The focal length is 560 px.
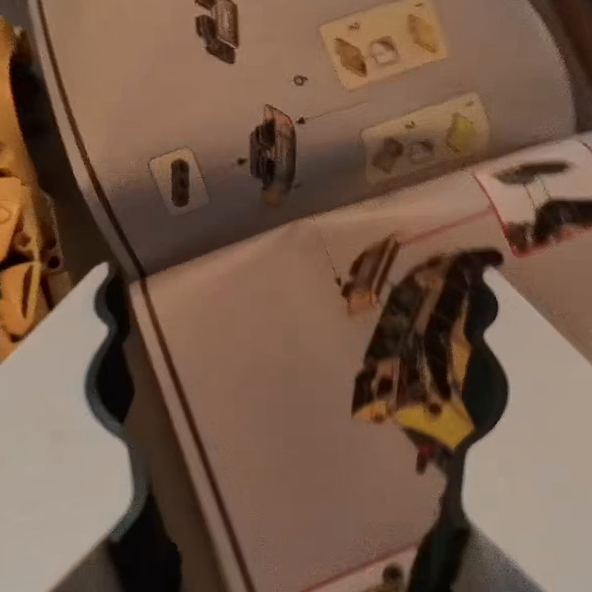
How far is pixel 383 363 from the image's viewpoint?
207mm

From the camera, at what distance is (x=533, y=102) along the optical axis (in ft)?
0.758

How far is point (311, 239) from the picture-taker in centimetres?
21.4

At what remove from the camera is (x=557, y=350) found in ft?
0.325

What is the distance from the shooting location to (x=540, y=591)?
6.1cm

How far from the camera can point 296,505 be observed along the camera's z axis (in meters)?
0.198

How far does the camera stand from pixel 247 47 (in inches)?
9.51

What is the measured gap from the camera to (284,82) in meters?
0.234
